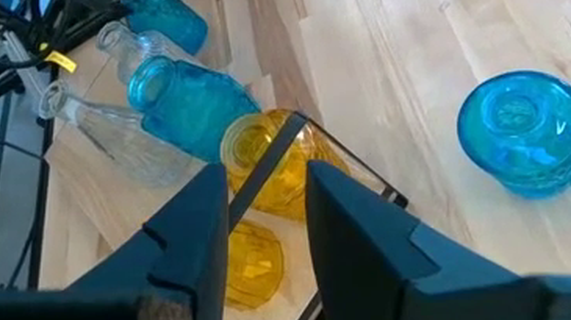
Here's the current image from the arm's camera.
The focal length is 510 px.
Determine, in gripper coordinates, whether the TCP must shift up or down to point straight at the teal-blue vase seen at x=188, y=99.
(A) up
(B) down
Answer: B
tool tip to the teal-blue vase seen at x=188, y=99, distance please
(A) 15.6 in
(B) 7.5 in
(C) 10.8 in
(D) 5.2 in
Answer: C
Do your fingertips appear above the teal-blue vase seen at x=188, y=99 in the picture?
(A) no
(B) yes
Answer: A
